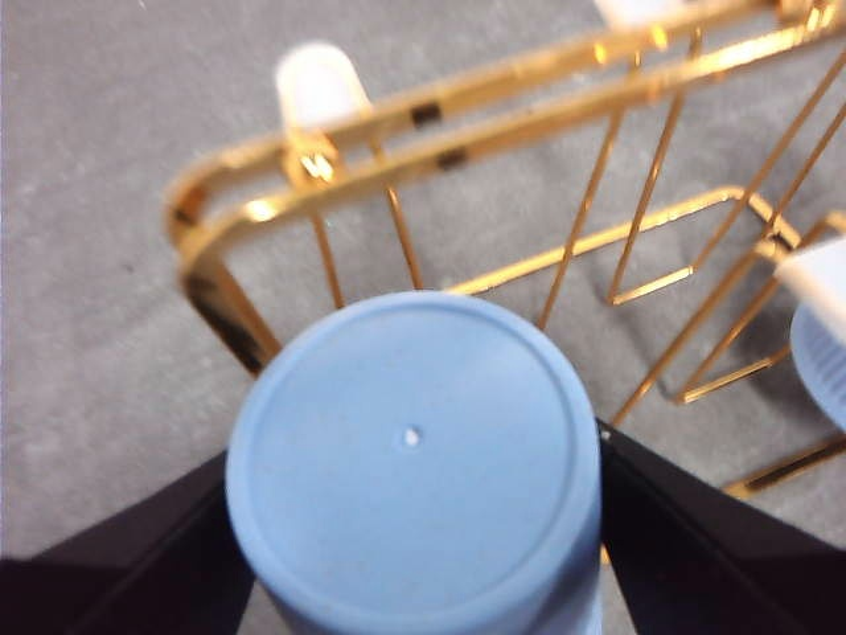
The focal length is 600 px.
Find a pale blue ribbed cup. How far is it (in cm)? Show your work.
Pixel: (413, 466)
Endpoints: (228, 463), (598, 463)
Size in pixels = 598 - 228 = 370 px
Real size: about 5.4 cm
Distance from the camera = focal length * real size / size in pixels = 600 * 5.4 / 370 = 8.8 cm
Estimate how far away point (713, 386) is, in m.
0.253
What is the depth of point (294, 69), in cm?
13.8
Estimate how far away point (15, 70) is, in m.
0.386
